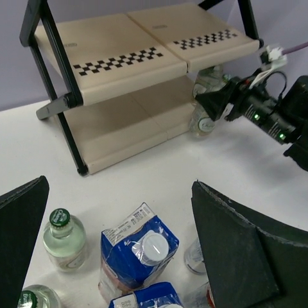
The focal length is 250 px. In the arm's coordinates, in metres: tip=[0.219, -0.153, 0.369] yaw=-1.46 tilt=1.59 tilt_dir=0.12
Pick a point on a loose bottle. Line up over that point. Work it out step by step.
Loose bottle: pixel (63, 234)
Spot straight below the gripper: (100, 304)
Gap right in the picture ≈ -0.061 m
Gap up in the picture ≈ 0.057 m
Picture right, in the arm's axes = (cos(yaw), sin(yaw)) = (cos(-1.46), sin(-1.46)) = (0.111, -0.994)
Picture up, in the arm's axes = (-sin(yaw), cos(yaw)) = (0.994, 0.111)
Move = gap right * picture right + gap up * picture up = -0.061 * (0.111, -0.994) + 0.057 * (0.994, 0.111) = (0.050, 0.067) m
Target = tip + move = (0.219, -0.153) + (0.050, 0.067) = (0.269, -0.086) m
Length of the move = sqrt(0.050^2 + 0.067^2) = 0.084 m
Lined up to begin with (within 0.02 m)? 0.084 >= 0.02, so no
